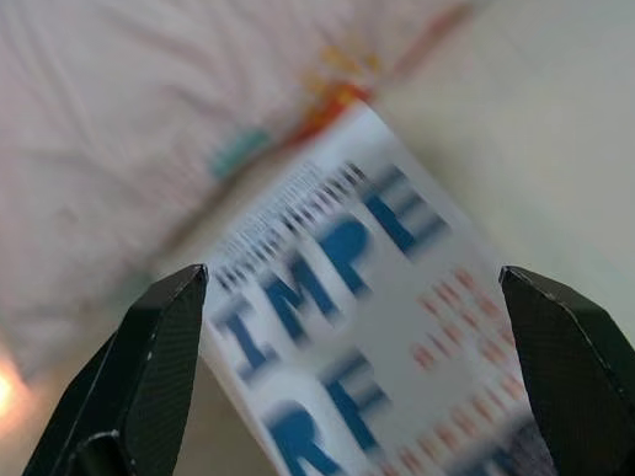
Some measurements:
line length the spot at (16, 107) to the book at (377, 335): 19 cm
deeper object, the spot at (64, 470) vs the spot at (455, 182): the spot at (455, 182)
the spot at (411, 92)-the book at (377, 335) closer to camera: the book at (377, 335)
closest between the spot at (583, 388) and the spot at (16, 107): the spot at (583, 388)
